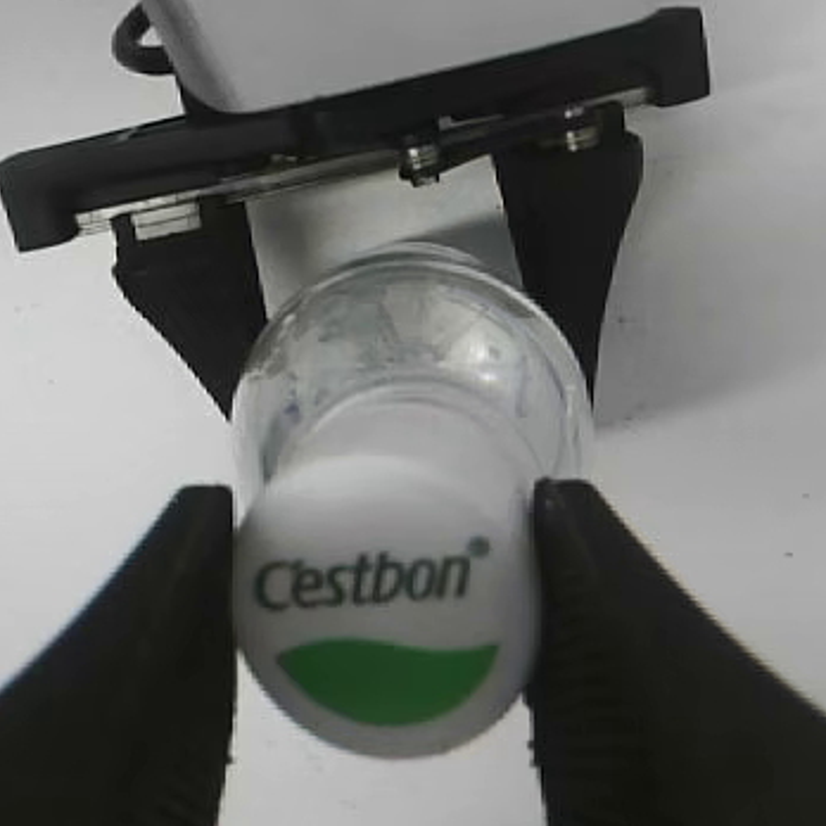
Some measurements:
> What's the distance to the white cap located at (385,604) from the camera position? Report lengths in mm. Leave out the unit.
106
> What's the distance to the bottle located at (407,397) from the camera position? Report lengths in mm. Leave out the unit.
121
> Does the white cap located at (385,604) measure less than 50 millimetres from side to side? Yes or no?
yes
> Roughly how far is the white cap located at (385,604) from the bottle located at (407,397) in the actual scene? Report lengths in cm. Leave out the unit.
2
